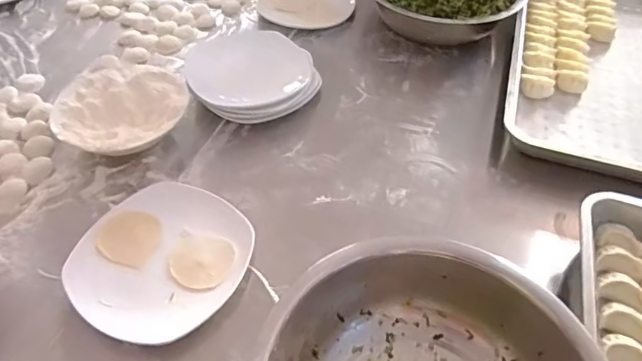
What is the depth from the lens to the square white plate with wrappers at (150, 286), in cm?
53.8
